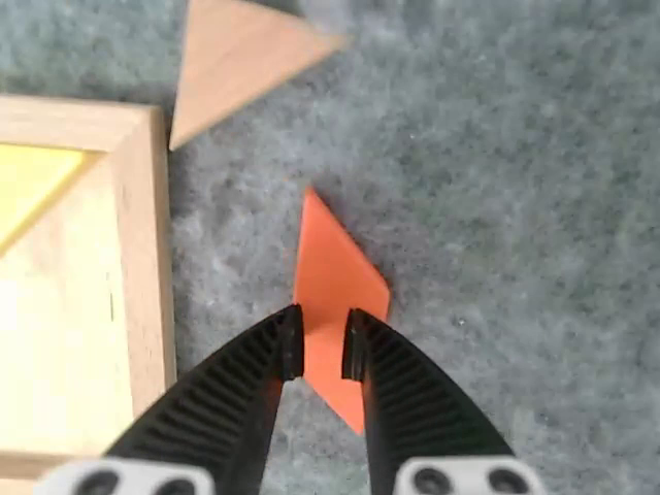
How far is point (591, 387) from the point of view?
138mm

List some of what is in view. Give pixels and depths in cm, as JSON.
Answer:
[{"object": "orange parallelogram", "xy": [335, 278], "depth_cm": 12.3}]

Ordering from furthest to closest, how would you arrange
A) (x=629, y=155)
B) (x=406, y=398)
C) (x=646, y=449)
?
(x=646, y=449), (x=629, y=155), (x=406, y=398)

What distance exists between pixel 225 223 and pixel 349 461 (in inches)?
3.46

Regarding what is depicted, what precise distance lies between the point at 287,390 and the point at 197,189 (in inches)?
2.61

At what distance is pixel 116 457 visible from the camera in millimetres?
77

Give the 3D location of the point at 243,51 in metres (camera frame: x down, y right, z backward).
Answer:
(-0.040, -0.017, -0.100)

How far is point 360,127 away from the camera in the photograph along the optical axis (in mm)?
113

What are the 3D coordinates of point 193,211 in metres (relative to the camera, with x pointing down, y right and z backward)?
(-0.008, -0.034, -0.122)

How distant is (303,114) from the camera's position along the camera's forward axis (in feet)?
0.370

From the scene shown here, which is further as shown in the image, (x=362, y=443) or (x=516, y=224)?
(x=362, y=443)

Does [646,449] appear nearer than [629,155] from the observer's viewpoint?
No

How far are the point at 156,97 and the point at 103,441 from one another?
109mm

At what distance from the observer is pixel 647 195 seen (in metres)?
0.117

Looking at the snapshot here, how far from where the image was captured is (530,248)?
0.404 feet

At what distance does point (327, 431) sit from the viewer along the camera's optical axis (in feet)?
0.485

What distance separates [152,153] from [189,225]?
23 millimetres

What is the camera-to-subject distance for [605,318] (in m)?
0.130
